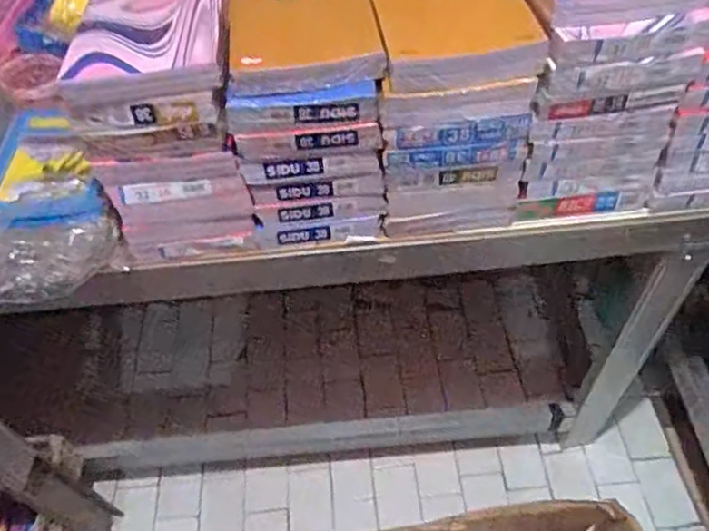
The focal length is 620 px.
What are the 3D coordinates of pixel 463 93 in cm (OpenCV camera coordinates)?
(11.6, -18.2, 65.2)

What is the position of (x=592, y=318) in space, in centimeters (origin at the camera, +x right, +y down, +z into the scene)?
(55.5, 12.3, 143.8)

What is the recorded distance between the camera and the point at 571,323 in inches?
58.16

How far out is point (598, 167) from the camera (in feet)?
2.447

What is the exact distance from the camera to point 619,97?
2.199 ft

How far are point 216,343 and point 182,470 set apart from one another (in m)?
0.325

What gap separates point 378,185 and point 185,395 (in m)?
1.037

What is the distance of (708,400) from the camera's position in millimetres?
1229

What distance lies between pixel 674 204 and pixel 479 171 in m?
0.276

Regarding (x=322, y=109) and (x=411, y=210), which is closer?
(x=322, y=109)

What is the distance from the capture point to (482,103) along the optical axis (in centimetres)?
66.2

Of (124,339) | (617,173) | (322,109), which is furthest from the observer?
(124,339)

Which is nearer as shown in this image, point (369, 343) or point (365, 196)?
point (365, 196)

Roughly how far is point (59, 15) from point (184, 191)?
345 mm

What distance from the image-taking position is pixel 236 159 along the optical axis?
0.706 meters

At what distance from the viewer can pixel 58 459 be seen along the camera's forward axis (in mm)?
1187

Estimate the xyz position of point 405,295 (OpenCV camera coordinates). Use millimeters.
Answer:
(135, 80, 1638)

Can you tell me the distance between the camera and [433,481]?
4.636 ft

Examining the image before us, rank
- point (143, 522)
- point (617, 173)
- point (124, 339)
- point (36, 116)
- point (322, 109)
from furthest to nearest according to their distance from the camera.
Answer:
point (124, 339)
point (143, 522)
point (36, 116)
point (617, 173)
point (322, 109)

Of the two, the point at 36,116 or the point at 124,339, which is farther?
the point at 124,339

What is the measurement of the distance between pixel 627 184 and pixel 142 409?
1.269 m

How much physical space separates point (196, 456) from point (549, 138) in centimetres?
112.7

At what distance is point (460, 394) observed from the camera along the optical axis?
1.514 metres
